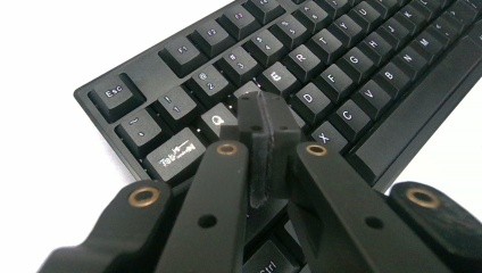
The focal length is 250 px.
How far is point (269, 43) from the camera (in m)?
0.13
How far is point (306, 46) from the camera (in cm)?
13.6
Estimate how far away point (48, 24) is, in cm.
14.1
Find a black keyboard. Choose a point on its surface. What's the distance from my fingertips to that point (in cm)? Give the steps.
Where the fingertips would meet: at (252, 125), depth ≈ 10.8 cm
Black keyboard: at (368, 63), depth ≈ 13.1 cm
Forward = object depth - fingertip depth = 13.1 - 10.8 = 2.3 cm
Right of the fingertips ≈ 6.4 cm
Down from the fingertips ≈ -3.5 cm
Total distance = √(forward² + right² + down²) = √(2.3² + 6.4² + (-3.5)²) = 7.6 cm
